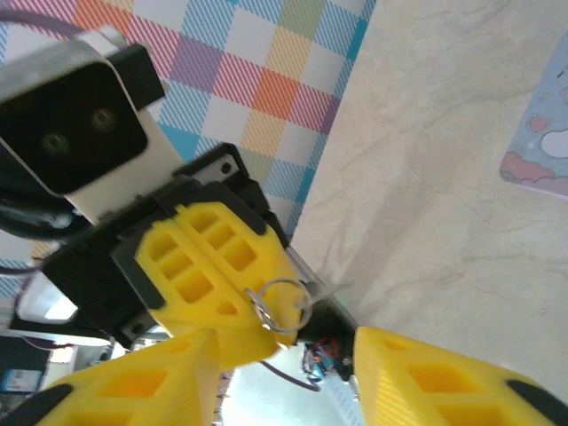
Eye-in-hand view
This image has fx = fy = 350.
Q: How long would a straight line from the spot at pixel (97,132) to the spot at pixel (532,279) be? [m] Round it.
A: ~0.38 m
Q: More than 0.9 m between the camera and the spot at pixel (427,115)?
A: nope
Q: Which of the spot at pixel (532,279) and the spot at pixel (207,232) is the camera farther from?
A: the spot at pixel (532,279)
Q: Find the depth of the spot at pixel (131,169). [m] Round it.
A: ~0.16 m
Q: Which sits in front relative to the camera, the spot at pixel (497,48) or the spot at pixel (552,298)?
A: the spot at pixel (552,298)
